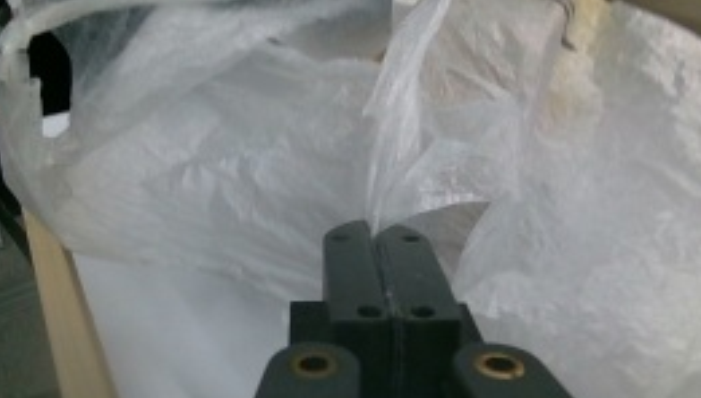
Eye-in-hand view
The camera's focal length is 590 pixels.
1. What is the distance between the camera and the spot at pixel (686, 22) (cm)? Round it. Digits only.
160
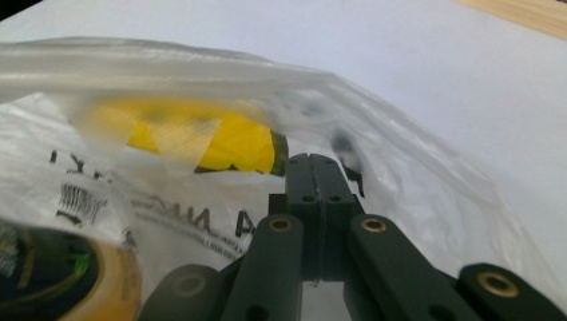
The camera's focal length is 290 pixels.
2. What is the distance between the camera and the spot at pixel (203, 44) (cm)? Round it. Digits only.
25
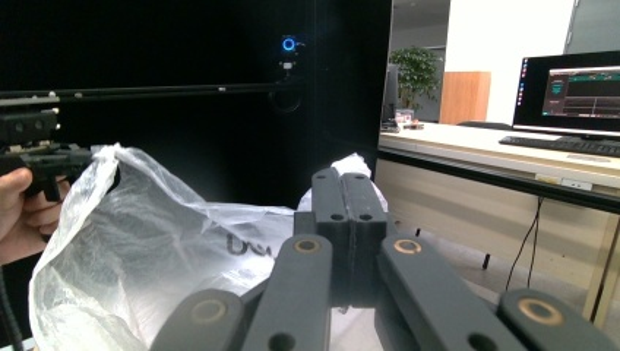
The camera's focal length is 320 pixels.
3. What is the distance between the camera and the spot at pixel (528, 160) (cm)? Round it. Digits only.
130
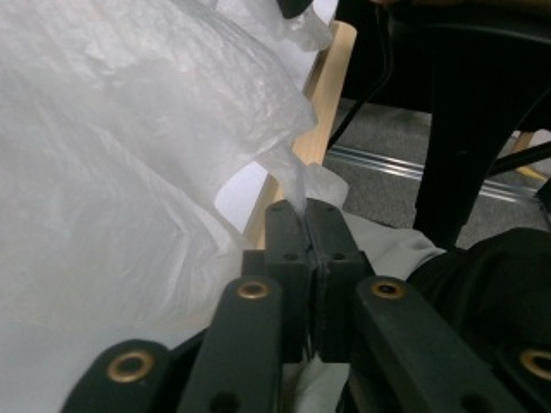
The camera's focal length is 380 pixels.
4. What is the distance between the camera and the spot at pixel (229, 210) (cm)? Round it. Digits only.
20
